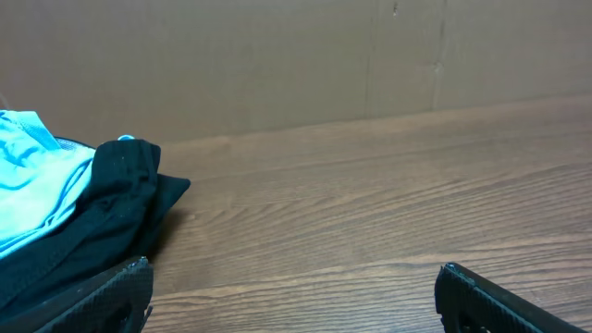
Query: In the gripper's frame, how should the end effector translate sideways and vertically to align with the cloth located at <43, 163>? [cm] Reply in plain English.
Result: To line the gripper up with the cloth located at <43, 163> in its own frame, it should move 25.3 cm to the left and 5.5 cm down.
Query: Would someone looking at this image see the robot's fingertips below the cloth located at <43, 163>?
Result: Yes.
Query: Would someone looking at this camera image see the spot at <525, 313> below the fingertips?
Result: Yes.
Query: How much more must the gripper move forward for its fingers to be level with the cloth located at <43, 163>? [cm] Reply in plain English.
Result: The cloth located at <43, 163>: 19.7 cm.
